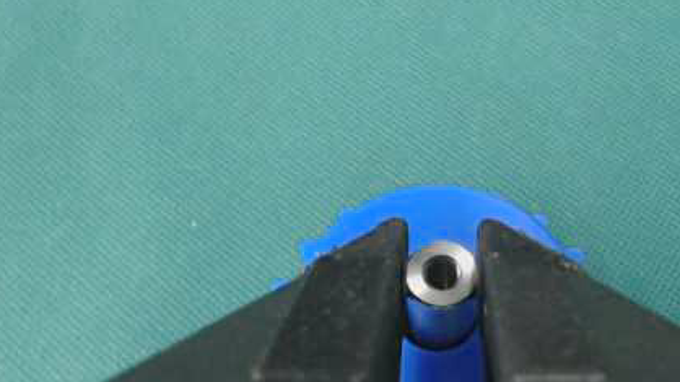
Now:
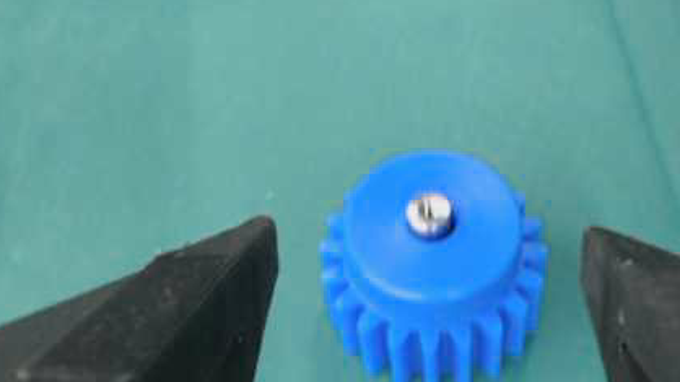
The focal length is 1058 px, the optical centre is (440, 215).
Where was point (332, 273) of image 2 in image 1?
hidden
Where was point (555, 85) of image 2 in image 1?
[616, 53]
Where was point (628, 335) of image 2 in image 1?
on the gripper
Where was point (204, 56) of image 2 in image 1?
[104, 5]
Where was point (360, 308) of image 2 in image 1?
out of view
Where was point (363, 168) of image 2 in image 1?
[334, 182]
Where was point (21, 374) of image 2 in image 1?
on the gripper
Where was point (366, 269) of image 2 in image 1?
out of view
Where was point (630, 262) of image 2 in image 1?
on the gripper
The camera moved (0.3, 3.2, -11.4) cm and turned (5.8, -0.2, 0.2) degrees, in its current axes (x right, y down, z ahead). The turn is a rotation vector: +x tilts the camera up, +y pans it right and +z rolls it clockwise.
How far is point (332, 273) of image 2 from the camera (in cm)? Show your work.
Match in image 1: hidden, so can't triangulate
Depth ≈ 29.5 cm
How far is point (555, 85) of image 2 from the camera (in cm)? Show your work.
Match in image 1: (616, 53)
Lens distortion: small
Without the rotation = (616, 53) rotated by (-5.8, 0.2, -0.2) degrees = (618, 161)
Disparity in y = 161 − 85 = 76 px
Pixels from centre = 161 − 215 = -54 px
Depth = (focal length × move down − pixels from centre × move ahead) / disparity = (1058 × 3.2 − (-54) × (-11.4)) / 76 = (3385.6 − 615.6) / 76 = 2770 / 76 = 36.4 cm
